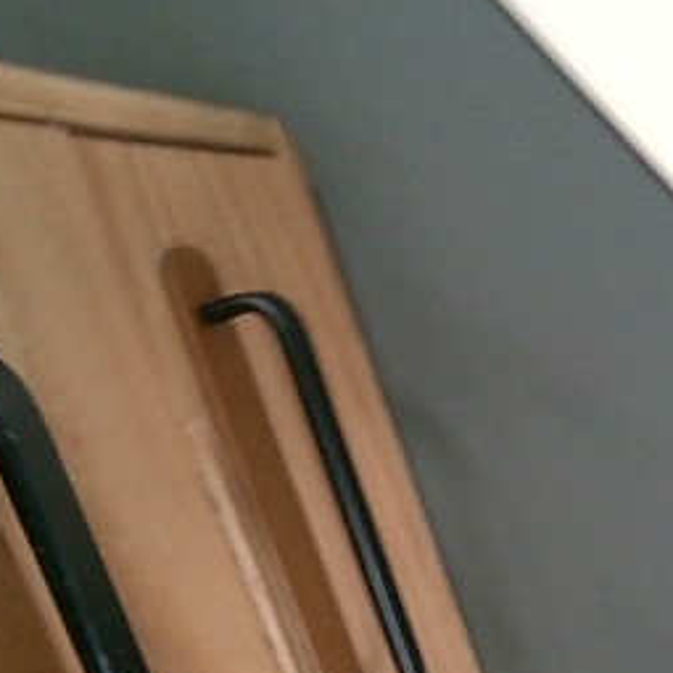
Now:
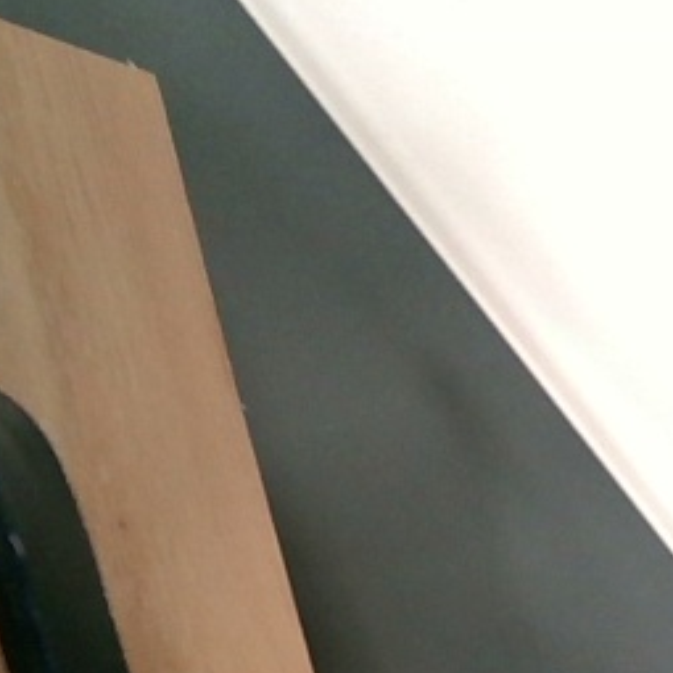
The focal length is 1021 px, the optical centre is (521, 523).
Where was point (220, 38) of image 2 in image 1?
out of view
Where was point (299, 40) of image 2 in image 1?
out of view
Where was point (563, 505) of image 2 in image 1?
out of view
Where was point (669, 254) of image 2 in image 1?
out of view
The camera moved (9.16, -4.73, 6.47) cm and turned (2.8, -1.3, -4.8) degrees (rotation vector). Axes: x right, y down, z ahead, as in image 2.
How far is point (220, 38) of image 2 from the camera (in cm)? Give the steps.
In image 1: out of view, so can't triangulate
Estimated depth ≈ 38.1 cm
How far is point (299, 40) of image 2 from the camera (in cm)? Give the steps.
In image 1: out of view, so can't triangulate
Estimated depth ≈ 37.2 cm
